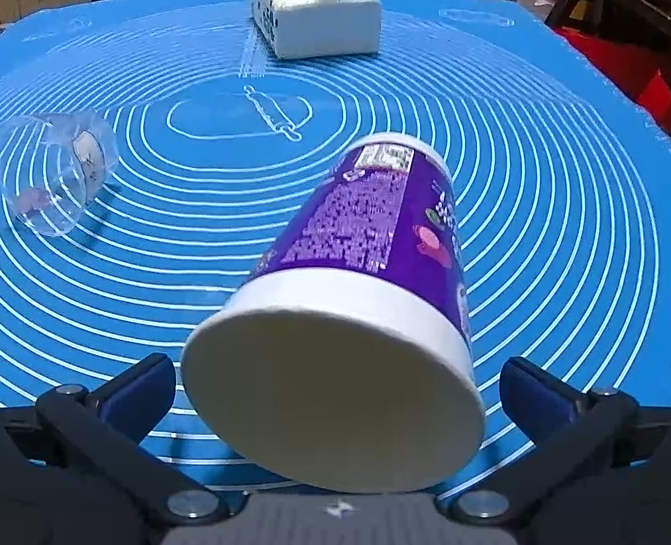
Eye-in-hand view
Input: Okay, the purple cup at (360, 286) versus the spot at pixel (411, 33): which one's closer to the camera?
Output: The purple cup at (360, 286).
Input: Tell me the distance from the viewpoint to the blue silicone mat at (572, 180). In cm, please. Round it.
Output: 28cm.
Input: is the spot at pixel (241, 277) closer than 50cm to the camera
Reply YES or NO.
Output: YES.
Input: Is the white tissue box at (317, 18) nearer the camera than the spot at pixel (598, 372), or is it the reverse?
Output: The spot at pixel (598, 372).
